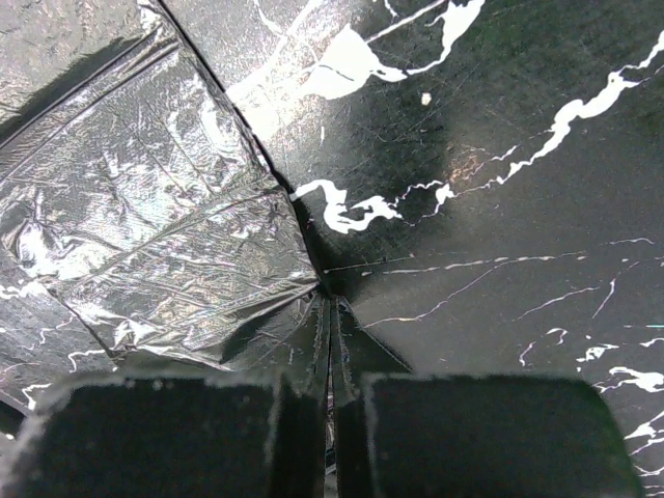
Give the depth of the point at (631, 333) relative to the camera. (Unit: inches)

5.6 inches from the camera.

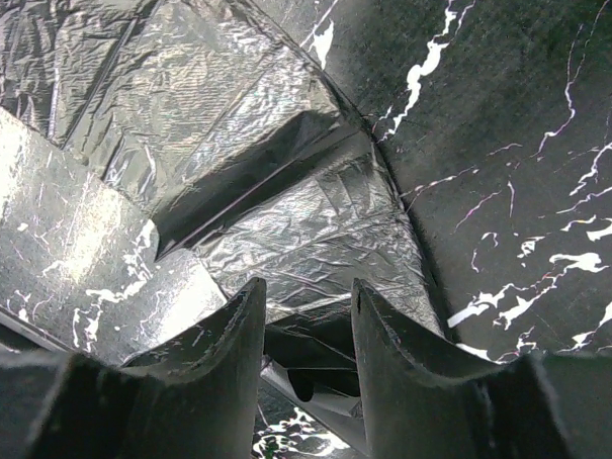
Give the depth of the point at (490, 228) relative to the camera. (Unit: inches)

7.0 inches from the camera.

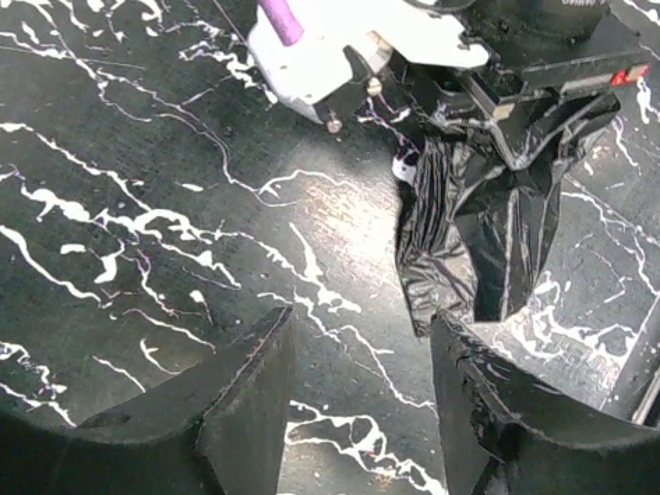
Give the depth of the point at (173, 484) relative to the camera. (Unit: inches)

2.5 inches from the camera.

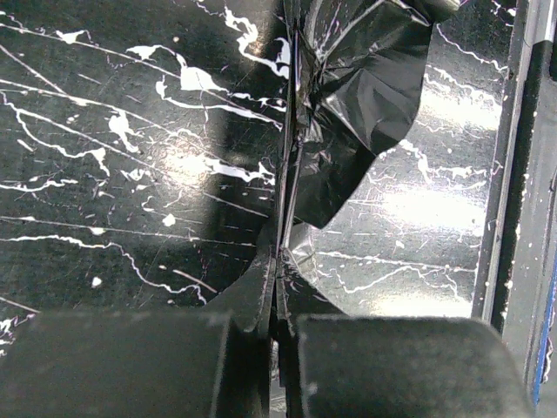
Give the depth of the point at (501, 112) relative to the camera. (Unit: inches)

11.8 inches from the camera.

